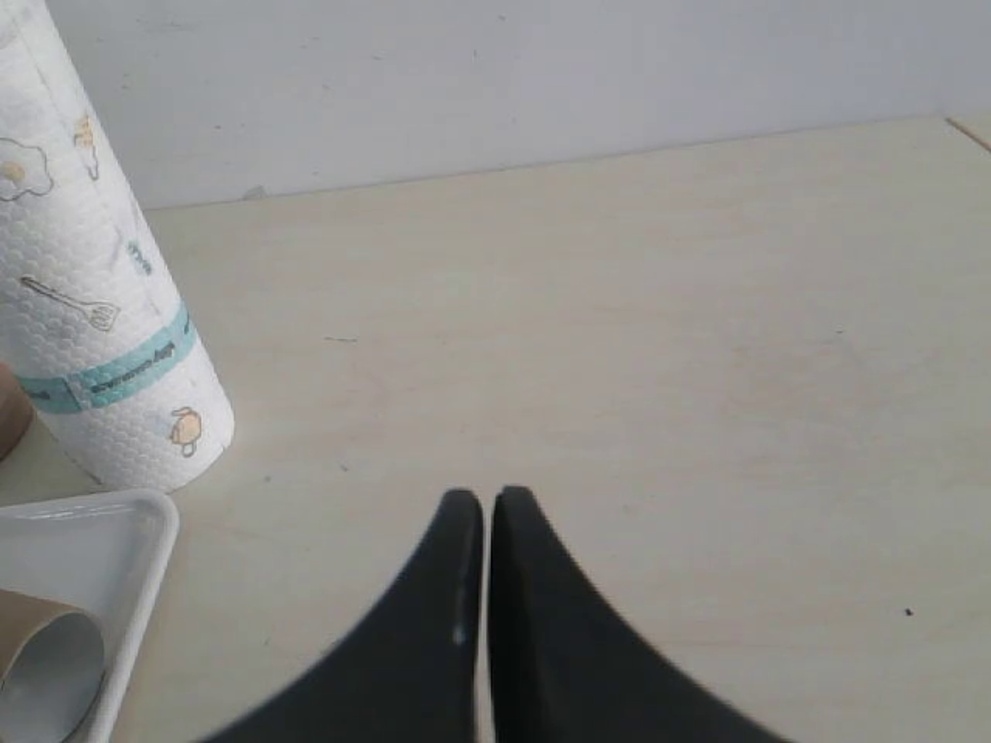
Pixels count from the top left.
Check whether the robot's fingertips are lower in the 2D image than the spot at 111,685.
No.
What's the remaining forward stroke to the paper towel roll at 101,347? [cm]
About 22.0 cm, forward only.
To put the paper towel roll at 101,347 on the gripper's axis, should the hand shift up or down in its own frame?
Go down.
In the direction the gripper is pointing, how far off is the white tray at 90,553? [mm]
211 mm or so.
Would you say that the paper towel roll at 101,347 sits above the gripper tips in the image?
Yes.
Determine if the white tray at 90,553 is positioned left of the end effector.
Yes.
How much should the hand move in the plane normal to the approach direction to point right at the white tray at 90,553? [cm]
It's 19.0 cm to the left and 15.3 cm down.
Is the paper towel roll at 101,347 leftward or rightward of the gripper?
I'm going with left.
